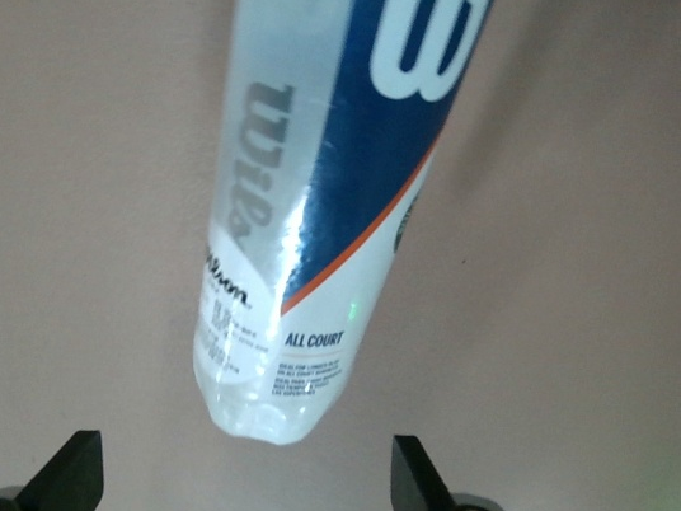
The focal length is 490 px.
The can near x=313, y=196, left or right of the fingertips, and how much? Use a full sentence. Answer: The sideways correction needed to align the end effector with the can near x=313, y=196 is 2.1 cm right.
